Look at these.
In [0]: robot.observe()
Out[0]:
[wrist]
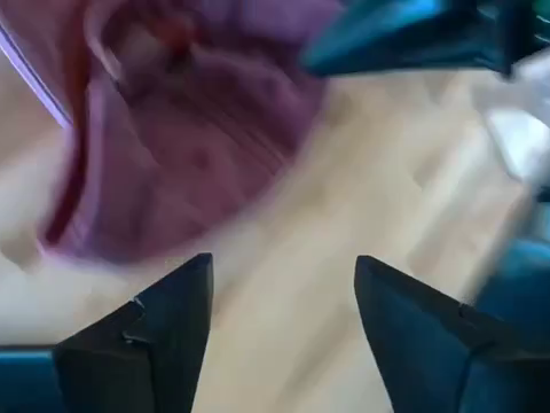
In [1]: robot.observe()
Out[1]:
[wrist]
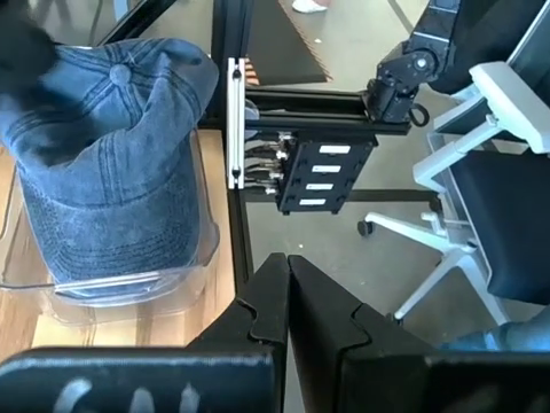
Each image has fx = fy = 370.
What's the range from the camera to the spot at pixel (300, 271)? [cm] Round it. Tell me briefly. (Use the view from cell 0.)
Approximately 27 centimetres.
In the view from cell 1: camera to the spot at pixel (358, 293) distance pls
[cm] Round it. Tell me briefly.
Its depth is about 141 centimetres.
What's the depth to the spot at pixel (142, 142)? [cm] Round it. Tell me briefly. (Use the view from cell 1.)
Roughly 28 centimetres.
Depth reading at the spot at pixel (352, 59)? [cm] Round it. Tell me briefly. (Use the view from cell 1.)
Its depth is about 236 centimetres.
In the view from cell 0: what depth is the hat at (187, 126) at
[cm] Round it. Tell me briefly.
Approximately 22 centimetres.
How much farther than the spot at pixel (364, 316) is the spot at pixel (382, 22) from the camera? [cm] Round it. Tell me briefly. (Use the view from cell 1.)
About 269 centimetres.
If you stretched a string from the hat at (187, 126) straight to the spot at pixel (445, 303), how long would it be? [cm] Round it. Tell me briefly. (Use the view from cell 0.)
Around 18 centimetres, point to point.
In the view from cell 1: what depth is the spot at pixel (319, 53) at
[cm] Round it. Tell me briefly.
About 234 centimetres.
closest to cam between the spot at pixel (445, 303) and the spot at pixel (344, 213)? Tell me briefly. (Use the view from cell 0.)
I'd say the spot at pixel (445, 303).
